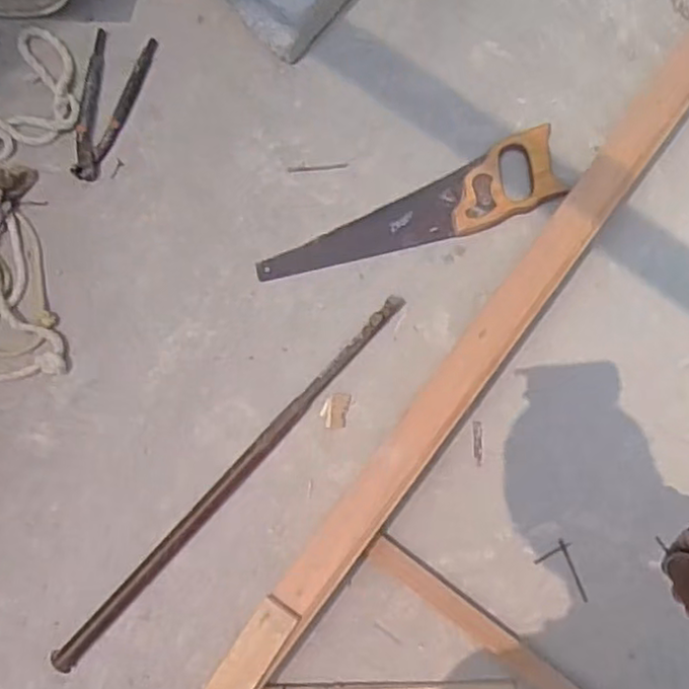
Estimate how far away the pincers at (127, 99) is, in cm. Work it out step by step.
Edges: (106, 39), (70, 170)
Physical size ~ 18.2 cm
Size in the image = sqrt((106 - 70)**2 + (170 - 39)**2) = 136 px
Focal length ~ 690 px
Depth = focal length * physical size / size in the image = 690 * 18.2 / 136 = 92.3 cm
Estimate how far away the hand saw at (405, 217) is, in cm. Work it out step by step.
Edges: (259, 279), (550, 134)
Physical size ~ 41.6 cm
Size in the image = sqrt((550 - 259)**2 + (279 - 134)**2) = 325 px
Depth = focal length * physical size / size in the image = 690 * 41.6 / 325 = 88.3 cm
